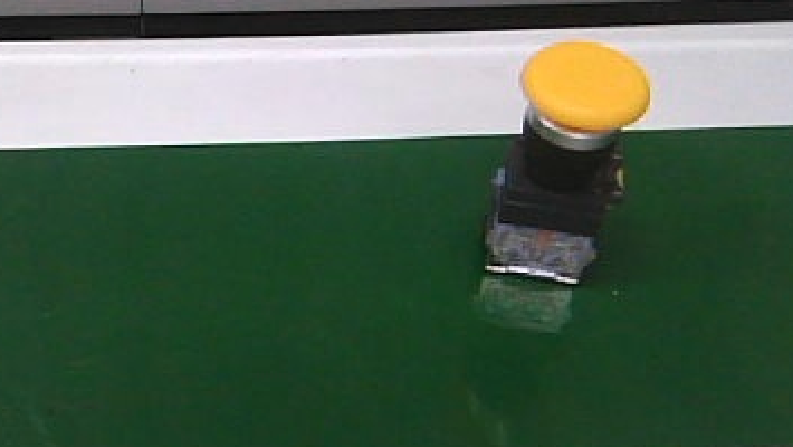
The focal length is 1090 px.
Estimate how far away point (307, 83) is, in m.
0.555
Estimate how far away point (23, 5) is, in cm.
56.3
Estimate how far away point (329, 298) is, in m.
0.374
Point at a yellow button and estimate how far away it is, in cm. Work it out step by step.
Pixel: (584, 83)
Endpoints: (523, 87), (648, 87)
Apparent span = 648 − 523 = 125 px
True span ≈ 3.9 cm
Depth = focal length × true span / apparent span = 1090 × 3.9 / 125 = 34.0 cm
